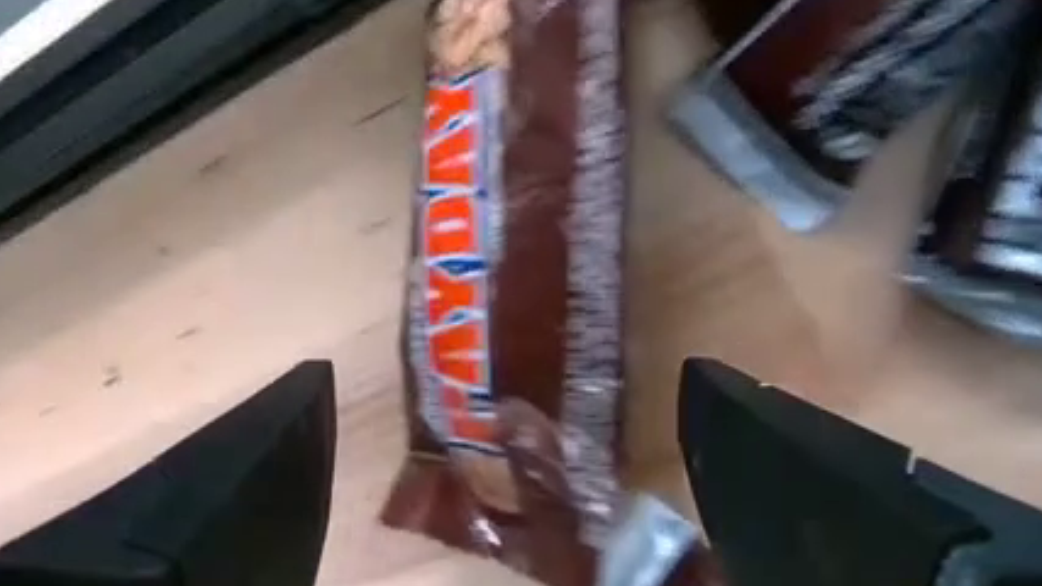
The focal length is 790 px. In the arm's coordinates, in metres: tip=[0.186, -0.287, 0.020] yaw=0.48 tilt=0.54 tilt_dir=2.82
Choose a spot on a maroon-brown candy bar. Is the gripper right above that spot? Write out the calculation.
Maroon-brown candy bar: at (513, 365)
Going straight down, the gripper lands at: (528, 386)
Offset right in the image: about -0.002 m
Offset up in the image: about 0.003 m
Image right, in the arm's axes = (cos(yaw), sin(yaw)) = (cos(0.48), sin(0.48)) = (0.887, 0.462)
Image up, in the arm's axes = (-sin(yaw), cos(yaw)) = (-0.462, 0.887)
Move = offset right * image right + offset up * image up = -0.002 * (0.887, 0.462) + 0.003 * (-0.462, 0.887) = (-0.003, 0.002) m
Goal = tip + move = (0.186, -0.287) + (-0.003, 0.002) = (0.183, -0.285) m
Distance to move = sqrt((-0.003)^2 + 0.002^2) = 0.004 m
Lined up (within 0.02 m)? 0.004 < 0.02, so yes
